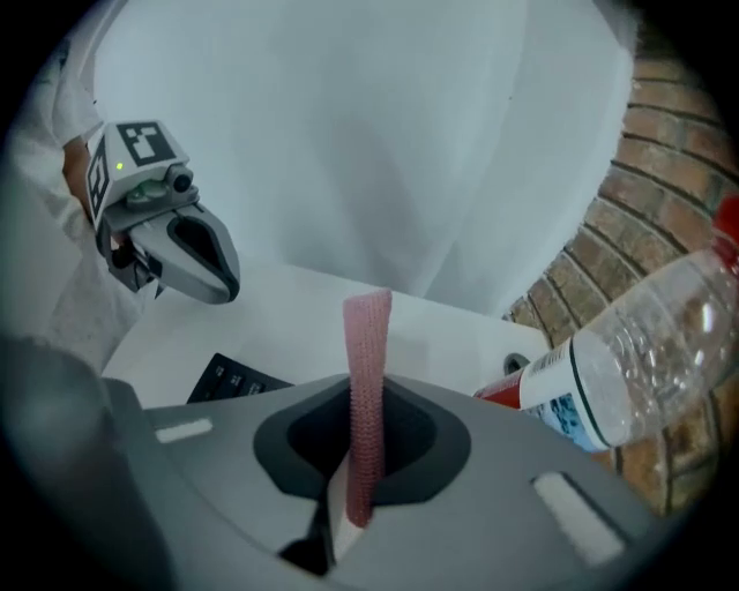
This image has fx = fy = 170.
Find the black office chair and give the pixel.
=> not in this picture
